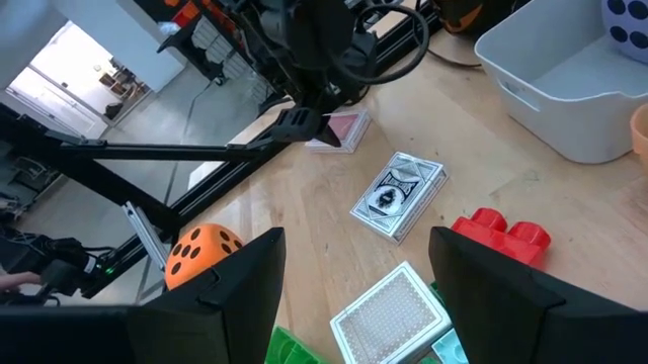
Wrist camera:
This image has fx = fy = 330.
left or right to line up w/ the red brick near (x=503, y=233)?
Confirmed: right.
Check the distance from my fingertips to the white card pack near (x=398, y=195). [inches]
It's 9.3 in.
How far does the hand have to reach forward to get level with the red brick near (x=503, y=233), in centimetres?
That'd be 11.7 cm.
